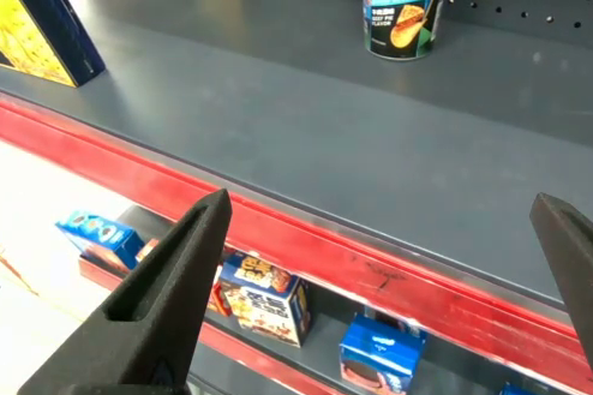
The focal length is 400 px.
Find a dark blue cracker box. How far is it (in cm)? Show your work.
Pixel: (108, 240)
Opposite edges: (60, 221), (136, 253)
Size in the image = √((136 − 60)² + (253 − 221)²) = 82 px
True size ≈ 13.6 cm
Distance = focal length × true size / size in the image = 400 × 13.6 / 82 = 66.3 cm
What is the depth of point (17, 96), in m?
0.338
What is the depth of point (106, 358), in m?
0.067
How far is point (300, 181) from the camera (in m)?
0.293
